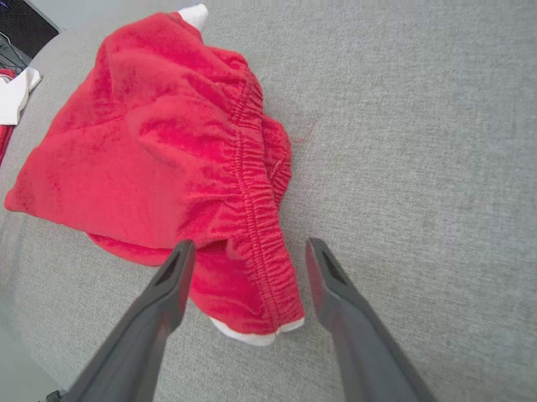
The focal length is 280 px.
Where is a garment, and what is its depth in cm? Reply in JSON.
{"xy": [146, 112], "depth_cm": 13.4}
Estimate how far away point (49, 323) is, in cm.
22.7
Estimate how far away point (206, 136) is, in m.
0.129
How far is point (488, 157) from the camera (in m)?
0.128
